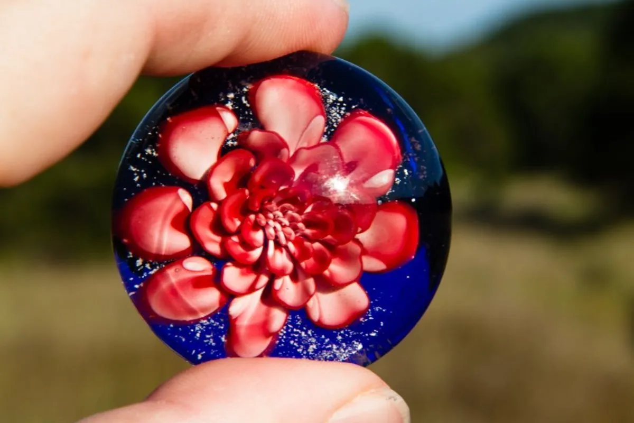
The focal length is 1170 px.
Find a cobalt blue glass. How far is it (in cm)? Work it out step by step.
Location: (282, 214)
Endpoints: (113, 219), (450, 212)
Size in the image = sqrt((450 - 113)^2 + (219 - 212)^2) = 337 px
Actual size ≈ 3.8 cm
Distance from the camera = focal length * actual size / size in the image = 1170 * 3.8 / 337 = 13.2 cm
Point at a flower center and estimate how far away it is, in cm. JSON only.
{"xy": [280, 222], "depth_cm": 13.1}
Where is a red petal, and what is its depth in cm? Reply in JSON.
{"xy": [359, 146], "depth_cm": 13.1}
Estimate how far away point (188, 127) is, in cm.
13.3
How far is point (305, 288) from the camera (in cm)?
13.3
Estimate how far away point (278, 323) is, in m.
0.13
